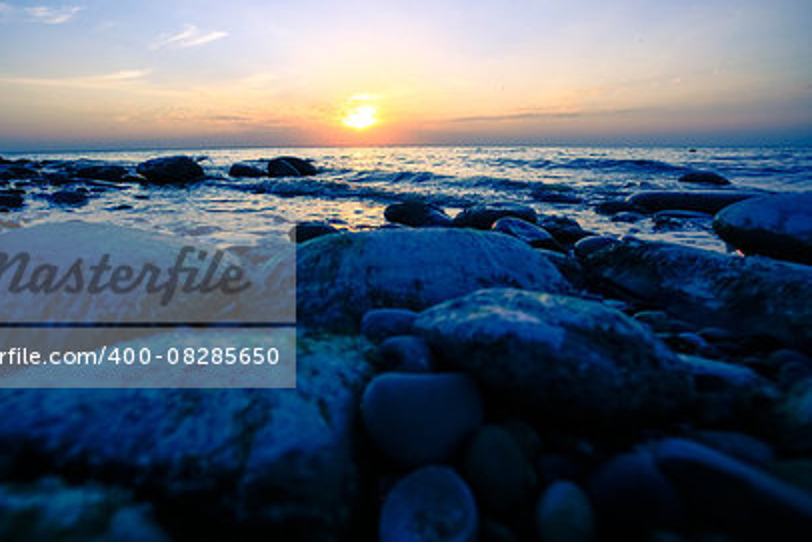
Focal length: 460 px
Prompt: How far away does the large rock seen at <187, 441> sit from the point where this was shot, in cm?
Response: Approx. 51.4 centimeters

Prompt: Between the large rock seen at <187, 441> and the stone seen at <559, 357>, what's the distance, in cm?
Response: Approx. 44.3 centimeters

